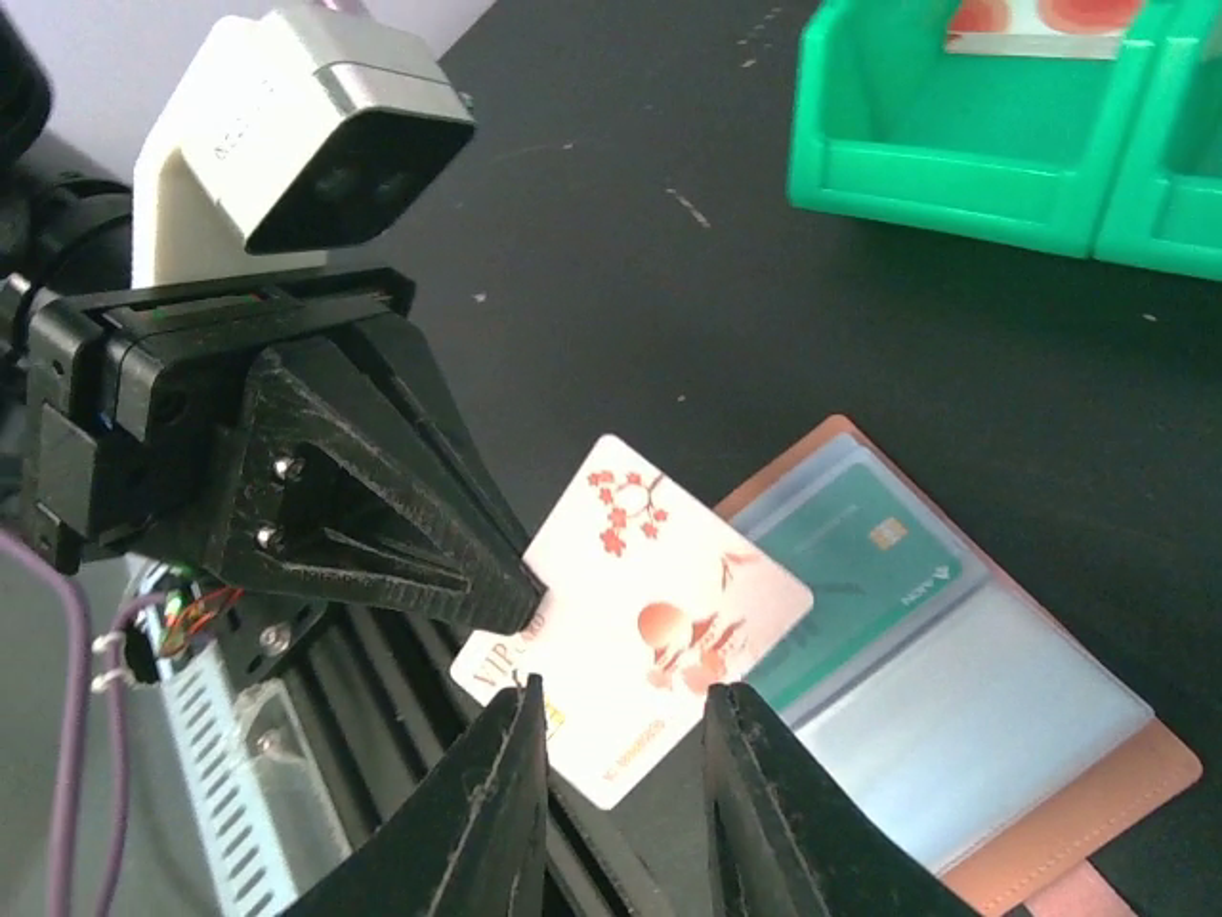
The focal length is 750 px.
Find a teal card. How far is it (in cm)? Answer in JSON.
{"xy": [871, 558], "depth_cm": 25.9}
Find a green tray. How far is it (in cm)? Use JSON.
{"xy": [1165, 214], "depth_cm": 23.4}
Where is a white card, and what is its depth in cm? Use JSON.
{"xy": [663, 606], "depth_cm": 16.1}
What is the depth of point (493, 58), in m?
0.548
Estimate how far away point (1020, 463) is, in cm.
26.2
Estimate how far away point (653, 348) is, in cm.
36.0
